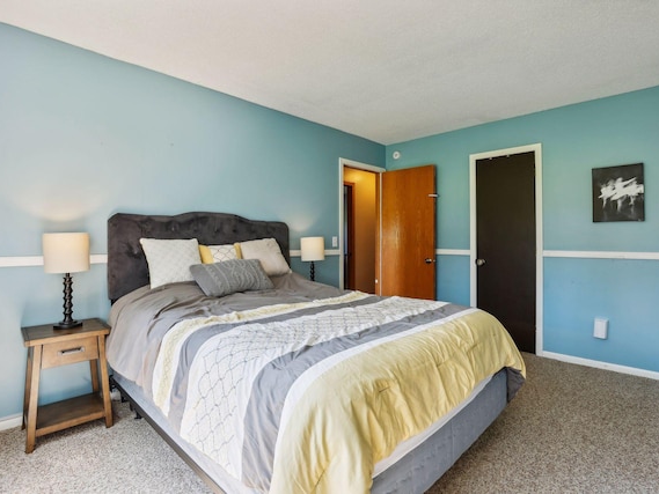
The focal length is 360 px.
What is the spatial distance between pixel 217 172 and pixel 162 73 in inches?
34.2

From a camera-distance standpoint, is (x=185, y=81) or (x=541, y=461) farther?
(x=185, y=81)

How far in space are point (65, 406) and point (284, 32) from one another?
2756mm

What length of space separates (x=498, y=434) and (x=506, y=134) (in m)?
3.08

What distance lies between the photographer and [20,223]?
223 cm

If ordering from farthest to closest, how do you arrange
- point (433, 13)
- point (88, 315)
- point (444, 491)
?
point (88, 315) → point (433, 13) → point (444, 491)

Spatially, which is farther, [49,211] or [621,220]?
[621,220]

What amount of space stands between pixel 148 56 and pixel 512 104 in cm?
325

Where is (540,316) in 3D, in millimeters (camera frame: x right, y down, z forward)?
(2173, 718, 3739)

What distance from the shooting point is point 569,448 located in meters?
2.04

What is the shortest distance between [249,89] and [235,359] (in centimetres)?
256

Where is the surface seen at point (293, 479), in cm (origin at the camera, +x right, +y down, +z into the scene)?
(-10, 67, 103)

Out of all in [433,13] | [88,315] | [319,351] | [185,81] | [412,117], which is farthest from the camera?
[412,117]

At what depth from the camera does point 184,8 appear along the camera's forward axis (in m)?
2.01

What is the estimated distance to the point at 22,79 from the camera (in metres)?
2.23

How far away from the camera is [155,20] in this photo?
2.12m

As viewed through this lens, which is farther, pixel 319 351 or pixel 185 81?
pixel 185 81

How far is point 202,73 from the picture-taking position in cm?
281

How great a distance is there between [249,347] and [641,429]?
8.21 ft

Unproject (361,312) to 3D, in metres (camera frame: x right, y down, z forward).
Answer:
(0.18, 0.38, 2.06)

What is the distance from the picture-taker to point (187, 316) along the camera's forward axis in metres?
1.91

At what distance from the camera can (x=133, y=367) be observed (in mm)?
1930

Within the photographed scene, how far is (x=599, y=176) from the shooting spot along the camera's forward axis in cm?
337
